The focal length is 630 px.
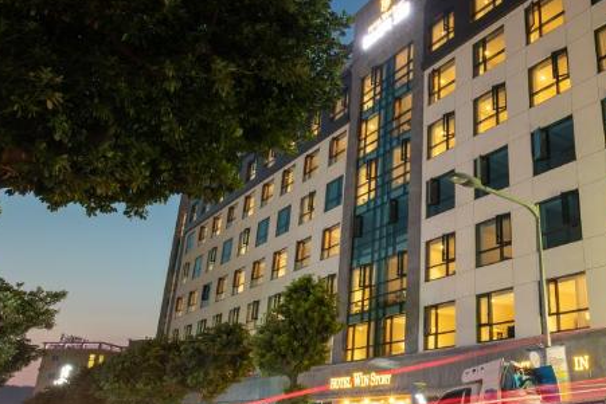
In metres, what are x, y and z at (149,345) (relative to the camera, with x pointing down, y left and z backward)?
(8.12, 8.23, -39.53)

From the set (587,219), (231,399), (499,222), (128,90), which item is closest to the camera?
(128,90)

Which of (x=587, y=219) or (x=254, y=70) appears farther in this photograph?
(x=587, y=219)

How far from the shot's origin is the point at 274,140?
12.9 m

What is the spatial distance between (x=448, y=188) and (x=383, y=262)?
573cm

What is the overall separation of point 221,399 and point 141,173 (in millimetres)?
35768

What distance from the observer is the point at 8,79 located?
10110 mm

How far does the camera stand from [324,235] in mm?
38547

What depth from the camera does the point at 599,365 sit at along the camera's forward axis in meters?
18.2

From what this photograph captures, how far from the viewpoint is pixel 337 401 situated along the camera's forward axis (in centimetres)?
3180

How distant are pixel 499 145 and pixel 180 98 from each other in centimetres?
1739

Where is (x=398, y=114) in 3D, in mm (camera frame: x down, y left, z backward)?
(-4832, -5303, -33989)

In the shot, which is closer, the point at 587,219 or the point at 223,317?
the point at 587,219

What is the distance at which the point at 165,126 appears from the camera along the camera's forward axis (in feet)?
36.2

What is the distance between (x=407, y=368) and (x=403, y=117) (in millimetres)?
13373

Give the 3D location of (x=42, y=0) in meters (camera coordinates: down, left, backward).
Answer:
(-2.91, 3.56, -9.94)

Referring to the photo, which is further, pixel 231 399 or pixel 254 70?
pixel 231 399

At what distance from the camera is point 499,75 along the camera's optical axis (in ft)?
86.5

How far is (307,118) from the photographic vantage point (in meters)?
13.1

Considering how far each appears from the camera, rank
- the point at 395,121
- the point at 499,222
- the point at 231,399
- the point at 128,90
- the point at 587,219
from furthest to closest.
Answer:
the point at 231,399 → the point at 395,121 → the point at 499,222 → the point at 587,219 → the point at 128,90

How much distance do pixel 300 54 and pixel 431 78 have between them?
69.3ft

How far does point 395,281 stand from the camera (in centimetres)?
3048

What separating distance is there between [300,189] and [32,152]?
105 feet
